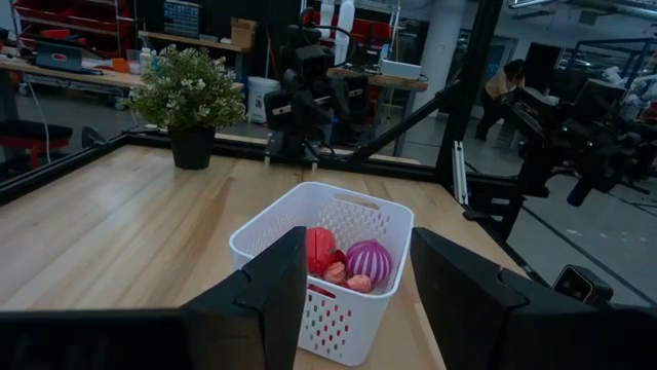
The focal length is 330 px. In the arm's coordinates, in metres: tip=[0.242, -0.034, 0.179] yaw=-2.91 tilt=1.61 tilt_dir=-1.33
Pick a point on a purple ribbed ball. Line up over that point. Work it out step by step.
Purple ribbed ball: at (366, 260)
Where the gripper would land: below the image
Error right in the image ~ 0.058 m
Error up in the image ~ 0.244 m
Image right, in the arm's axes = (cos(yaw), sin(yaw)) = (cos(-2.91), sin(-2.91)) = (-0.973, -0.230)
Image up, in the arm's axes = (-sin(yaw), cos(yaw)) = (0.230, -0.973)
Move = error right * image right + error up * image up = 0.058 * (-0.973, -0.230) + 0.244 * (0.230, -0.973) = (0.000, -0.251) m
New position = tip + move = (0.242, -0.034) + (0.000, -0.251) = (0.242, -0.285) m
Length of the move = sqrt(0.000**2 + (-0.251)**2) = 0.251 m
Lined up to begin with (within 0.02 m)? 0.251 >= 0.02, so no
